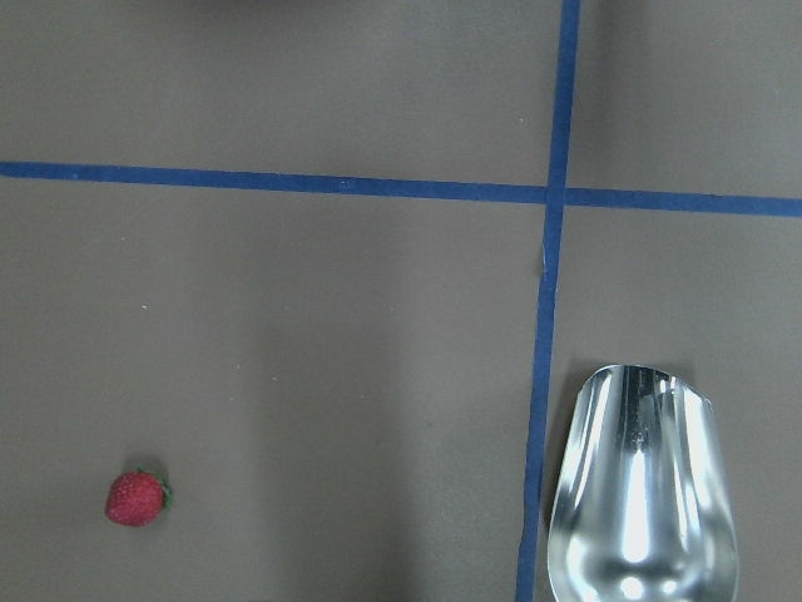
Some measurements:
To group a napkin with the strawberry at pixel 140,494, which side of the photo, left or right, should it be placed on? Left.
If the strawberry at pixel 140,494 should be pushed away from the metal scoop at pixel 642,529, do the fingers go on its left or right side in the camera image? Right.
